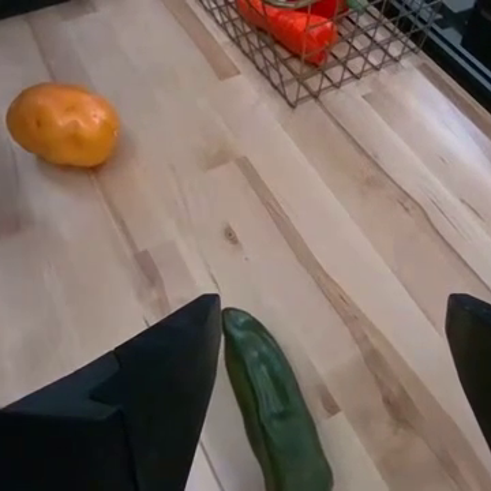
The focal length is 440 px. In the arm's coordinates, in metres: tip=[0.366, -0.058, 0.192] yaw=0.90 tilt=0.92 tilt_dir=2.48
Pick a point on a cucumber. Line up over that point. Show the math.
Cucumber: pixel (276, 400)
Where the gripper would land: (322, 440)
Gap right in the image: about -0.027 m
Gap up in the image: about 0.017 m
Image right, in the arm's axes = (cos(yaw), sin(yaw)) = (cos(0.90), sin(0.90)) = (0.622, 0.783)
Image up, in the arm's axes = (-sin(yaw), cos(yaw)) = (-0.783, 0.622)
Move = gap right * image right + gap up * image up = -0.027 * (0.622, 0.783) + 0.017 * (-0.783, 0.622) = (-0.030, -0.011) m
Goal = tip + move = (0.366, -0.058) + (-0.030, -0.011) = (0.336, -0.069) m
Length of the move = sqrt((-0.030)^2 + (-0.011)^2) = 0.032 m
Lined up before moving (within 0.02 m)? 0.032 >= 0.02, so no
